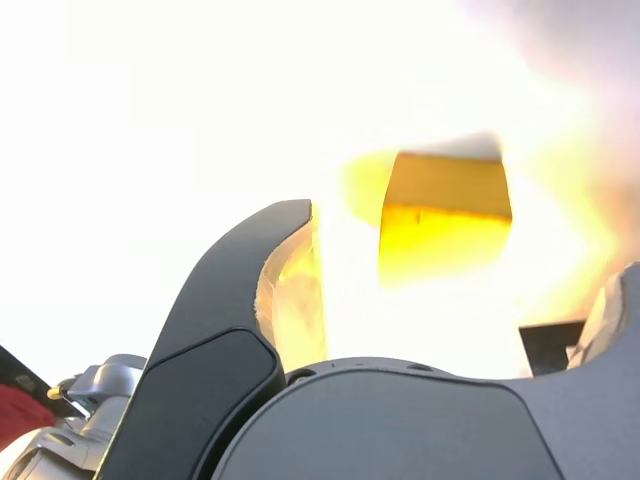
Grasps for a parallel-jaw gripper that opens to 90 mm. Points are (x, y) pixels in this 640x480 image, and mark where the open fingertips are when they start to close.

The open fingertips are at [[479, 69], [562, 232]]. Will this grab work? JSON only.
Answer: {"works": false, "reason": "slips"}

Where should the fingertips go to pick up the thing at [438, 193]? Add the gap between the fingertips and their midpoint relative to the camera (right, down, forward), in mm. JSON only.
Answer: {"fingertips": [[361, 210], [531, 216]], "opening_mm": 64, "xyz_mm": [49, -11, 154]}

